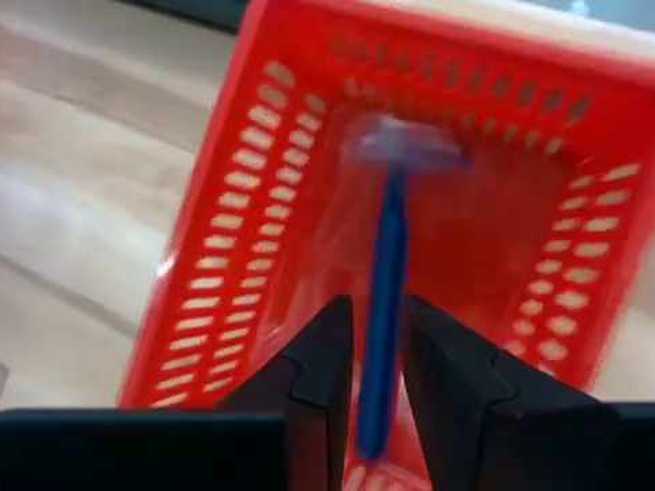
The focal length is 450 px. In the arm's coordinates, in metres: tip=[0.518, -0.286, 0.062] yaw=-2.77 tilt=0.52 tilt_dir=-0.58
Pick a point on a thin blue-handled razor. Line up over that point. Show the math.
Thin blue-handled razor: at (384, 295)
Going straight down, the gripper lands at: (421, 303)
Gap right in the picture ≈ -0.010 m
Gap up in the picture ≈ 0.004 m
Picture right, in the arm's axes = (cos(yaw), sin(yaw)) = (cos(-2.77), sin(-2.77)) = (-0.932, -0.363)
Picture up, in the arm's axes = (-sin(yaw), cos(yaw)) = (0.363, -0.932)
Move = gap right · picture right + gap up · picture up = -0.010 · (-0.932, -0.363) + 0.004 · (0.363, -0.932) = (0.011, 0.000) m
Goal = tip + move = (0.518, -0.286) + (0.011, 0.000) = (0.529, -0.286) m
Distance to move = √(0.011² + 0.000²) = 0.011 m
Lined up to begin with (within 0.02 m)? 0.011 < 0.02, so yes
